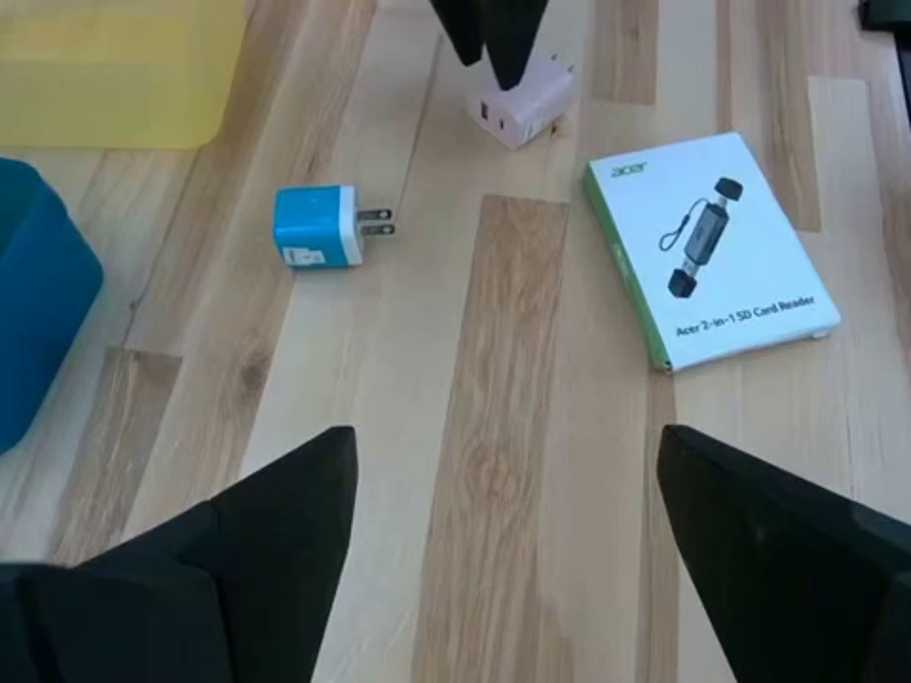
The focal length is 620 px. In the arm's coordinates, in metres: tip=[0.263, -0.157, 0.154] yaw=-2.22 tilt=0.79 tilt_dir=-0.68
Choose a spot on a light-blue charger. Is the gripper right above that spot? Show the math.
Light-blue charger: at (321, 224)
Spot straight below the gripper: (472, 560)
Error right in the picture ~ -0.071 m
Error up in the picture ~ 0.145 m
Picture right, in the arm's axes = (cos(yaw), sin(yaw)) = (cos(-2.22), sin(-2.22)) = (-0.605, -0.797)
Picture up, in the arm's axes = (-sin(yaw), cos(yaw)) = (0.797, -0.605)
Move = error right * picture right + error up * picture up = -0.071 * (-0.605, -0.797) + 0.145 * (0.797, -0.605) = (0.159, -0.031) m
Target = tip + move = (0.263, -0.157) + (0.159, -0.031) = (0.422, -0.188) m
Length of the move = sqrt(0.159**2 + (-0.031)**2) = 0.162 m
Lined up (within 0.02 m)? 0.162 >= 0.02, so no
